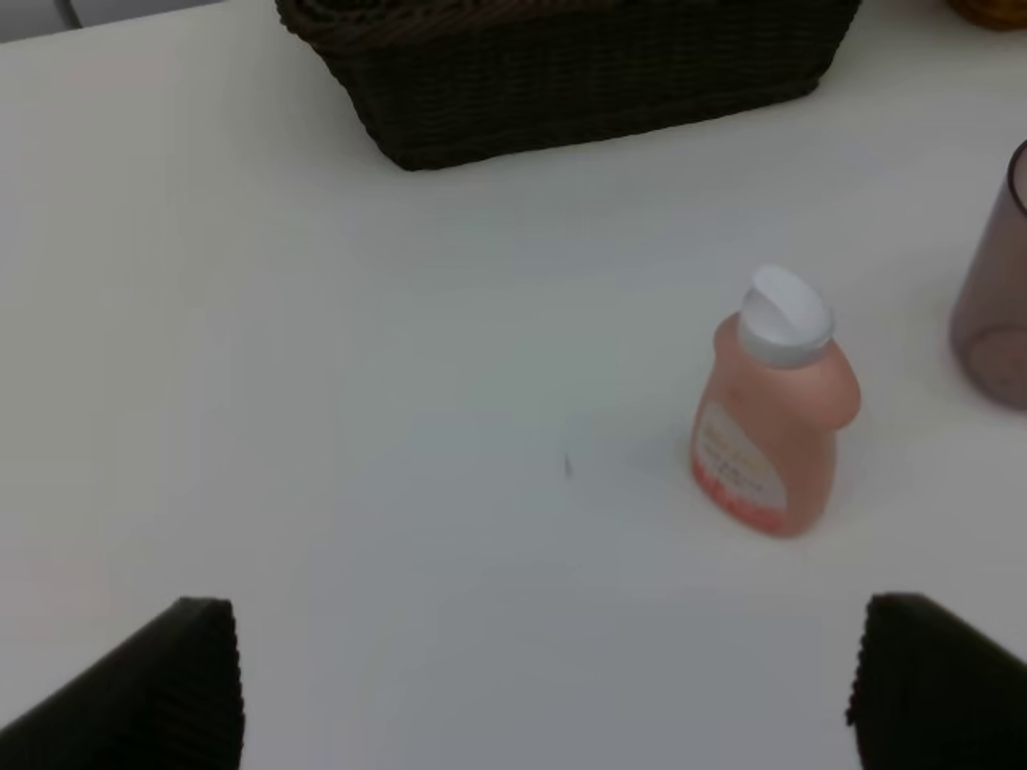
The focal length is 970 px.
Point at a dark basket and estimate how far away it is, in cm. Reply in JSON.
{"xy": [562, 72], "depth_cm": 45.5}
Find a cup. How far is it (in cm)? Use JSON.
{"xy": [995, 287], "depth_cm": 35.8}
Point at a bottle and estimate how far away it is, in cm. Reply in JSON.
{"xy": [771, 427], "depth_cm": 31.9}
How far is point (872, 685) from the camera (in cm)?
11.7
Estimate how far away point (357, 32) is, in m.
0.402
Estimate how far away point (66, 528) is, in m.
0.383
